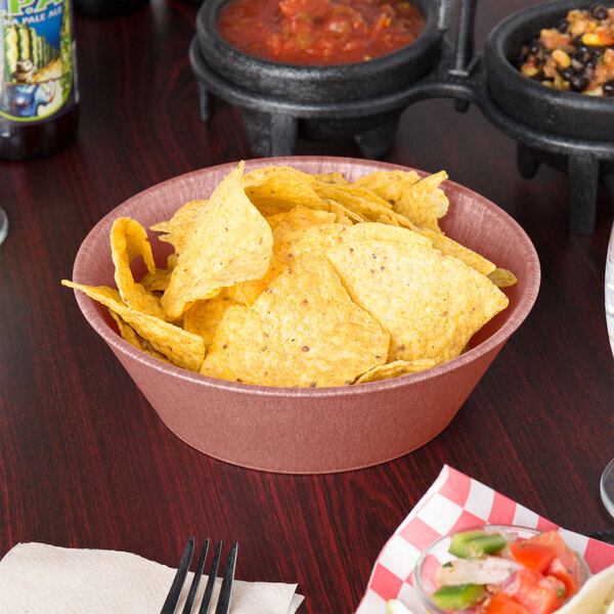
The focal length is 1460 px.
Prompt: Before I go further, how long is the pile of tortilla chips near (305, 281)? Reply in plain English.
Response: Around 19.7 cm, longest side.

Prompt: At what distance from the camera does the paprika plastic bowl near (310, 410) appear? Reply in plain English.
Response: 60.9 cm from the camera.

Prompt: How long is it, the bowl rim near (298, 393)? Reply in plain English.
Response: Somewhere around 19.4 cm.

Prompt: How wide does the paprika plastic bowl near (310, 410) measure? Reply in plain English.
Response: Maybe 17.6 cm.

